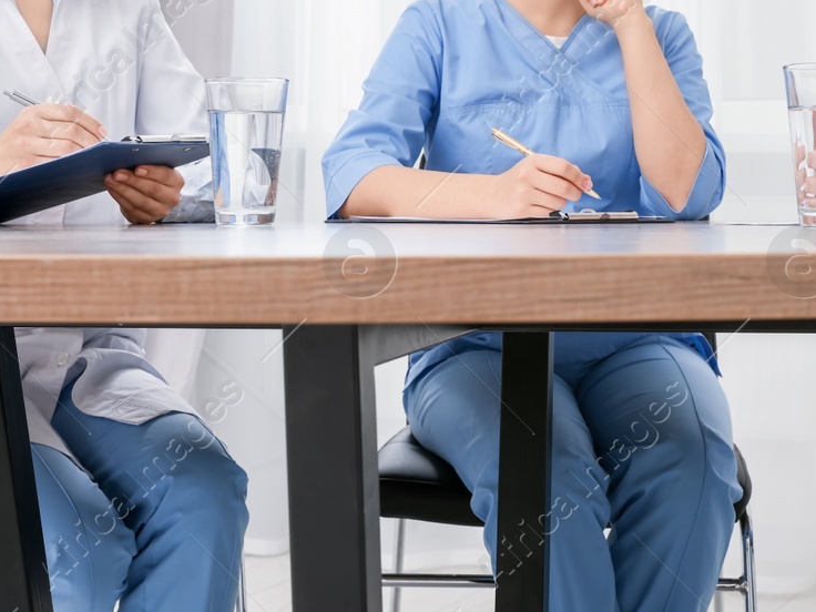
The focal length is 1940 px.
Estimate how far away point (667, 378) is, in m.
2.308
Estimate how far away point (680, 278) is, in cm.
134.0
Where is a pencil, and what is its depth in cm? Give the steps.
Location: (526, 150)
Edge pixels: (490, 129), (599, 197)
Apparent size = sqrt((599 - 490)^2 + (197 - 129)^2) = 128 px
Physical size ≈ 14.5 cm
Depth = focal length * physical size / apparent size = 1940 * 14.5 / 128 = 219.8 cm
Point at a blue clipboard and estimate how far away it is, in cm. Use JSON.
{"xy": [41, 185], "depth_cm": 182.8}
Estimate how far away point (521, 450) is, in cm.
212.0
